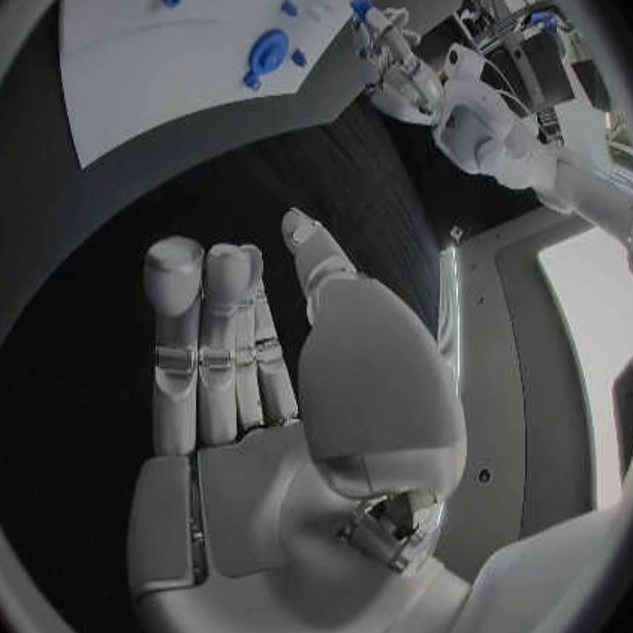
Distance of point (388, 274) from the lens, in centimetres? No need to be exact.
Close to 131 cm.
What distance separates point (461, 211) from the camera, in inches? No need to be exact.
The camera is 86 in from point (461, 211).
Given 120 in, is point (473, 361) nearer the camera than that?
Yes
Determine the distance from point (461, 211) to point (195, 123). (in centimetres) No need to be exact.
Roughly 305 cm.
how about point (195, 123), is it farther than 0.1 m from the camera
Yes
